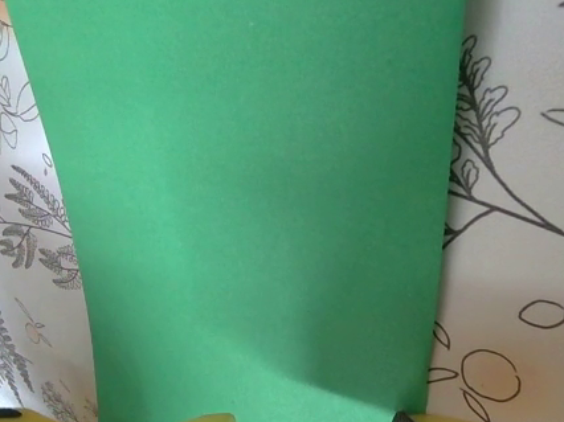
Input: 220 mm: is the spot at pixel [186, 24] farther than that from the camera? (Y/N)
Output: N
Input: How far does the camera sit from the spot at pixel [392, 139]?
Output: Approximately 75 mm.
Input: What's the as-the-crow-flies distance from the spot at pixel [392, 139] to the spot at pixel [294, 252]?
Output: Estimated: 28 mm.
Input: Guess how far the spot at pixel [556, 390] is from the lens.
Output: Estimated at 69 mm.
Input: Pick the farther one: the spot at pixel [475, 304] or the spot at pixel [291, 336].
Output: My answer is the spot at pixel [291, 336].
Input: What depth would a depth sensor at the camera report for the spot at pixel [294, 252]?
Output: Somewhere near 92 mm.
Input: In this picture, how far from the camera is the spot at pixel [291, 226]?
Output: Maybe 91 mm.
